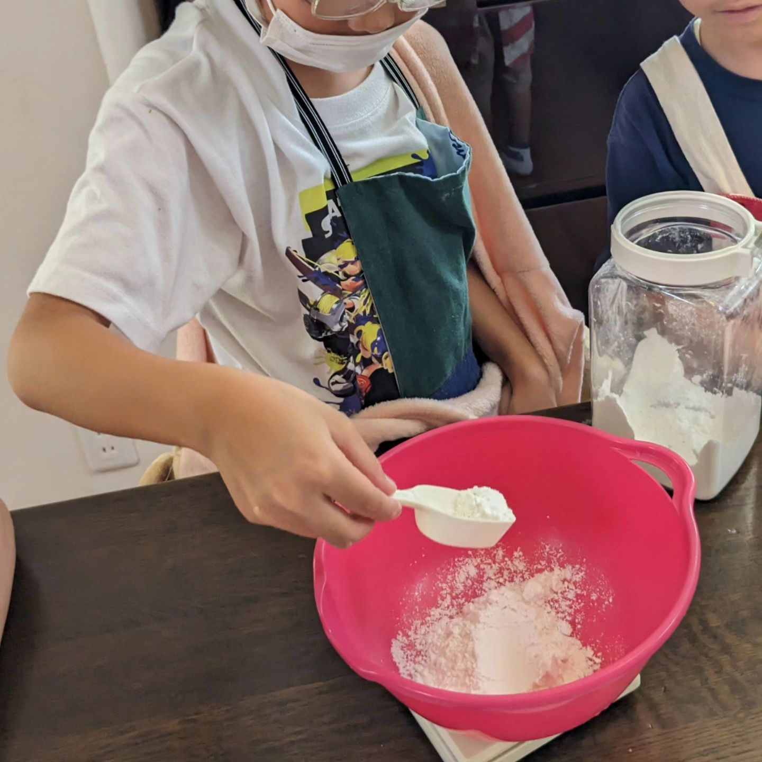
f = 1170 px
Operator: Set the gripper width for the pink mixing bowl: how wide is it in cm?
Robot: 24.7 centimetres
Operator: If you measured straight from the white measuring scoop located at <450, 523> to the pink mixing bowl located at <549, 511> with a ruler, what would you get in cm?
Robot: 10.9 centimetres
